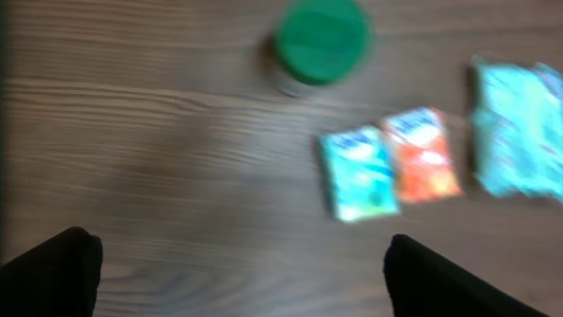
is it lined up with the green cap within 40 millimetres or not
Write 1 for yes and 0 for no.
0

Would the gripper still be short of the teal packet at (355, 156) after advancing 75 millimetres in the direction it points? Write 1 for yes and 0 for no.
1

How far left/right must the TCP travel to sit in line with the teal packet at (355, 156) in millimeters?
right: 96 millimetres

The green cap is how far from the camera in millimeters?
240 millimetres

